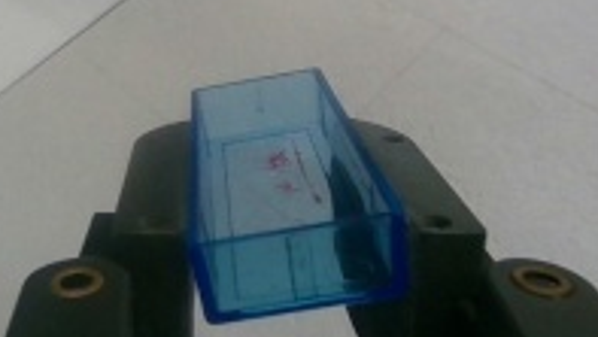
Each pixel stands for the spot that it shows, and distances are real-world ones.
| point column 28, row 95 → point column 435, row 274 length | 7.5 inches |
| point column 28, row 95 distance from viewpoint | 8.9 inches |
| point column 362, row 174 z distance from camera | 3.3 inches |
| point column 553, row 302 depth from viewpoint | 2.9 inches |
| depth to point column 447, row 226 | 3.1 inches |
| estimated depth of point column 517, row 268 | 3.1 inches |
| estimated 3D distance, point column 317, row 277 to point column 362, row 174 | 0.6 inches |
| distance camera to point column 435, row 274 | 3.0 inches |
